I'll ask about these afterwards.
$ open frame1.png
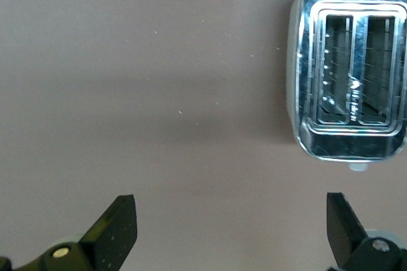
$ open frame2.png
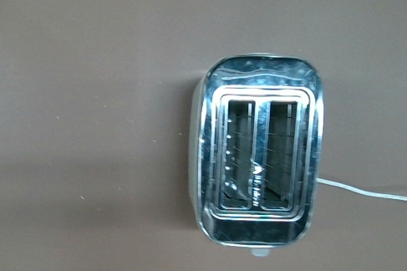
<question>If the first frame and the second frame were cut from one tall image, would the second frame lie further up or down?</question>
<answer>Up</answer>
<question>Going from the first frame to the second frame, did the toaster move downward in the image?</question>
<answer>Yes</answer>
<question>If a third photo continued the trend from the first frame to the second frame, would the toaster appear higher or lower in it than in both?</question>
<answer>Lower</answer>
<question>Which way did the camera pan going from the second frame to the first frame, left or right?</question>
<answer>Left</answer>
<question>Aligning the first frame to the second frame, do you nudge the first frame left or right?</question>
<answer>Left</answer>
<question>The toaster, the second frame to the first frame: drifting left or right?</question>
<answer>Right</answer>
